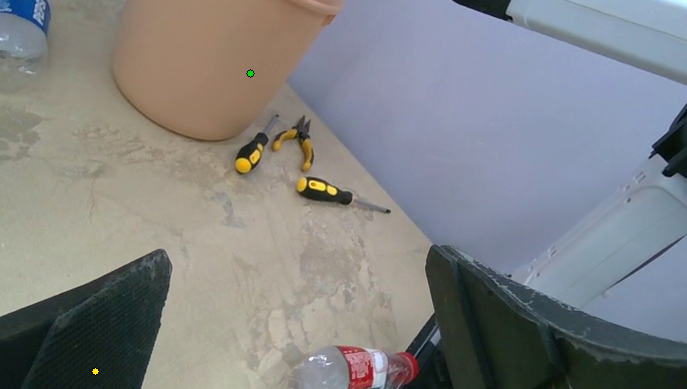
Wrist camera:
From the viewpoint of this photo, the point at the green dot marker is 50.5cm away.
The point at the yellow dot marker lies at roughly 9.4cm from the camera.
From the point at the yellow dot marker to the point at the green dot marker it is 45.3cm.
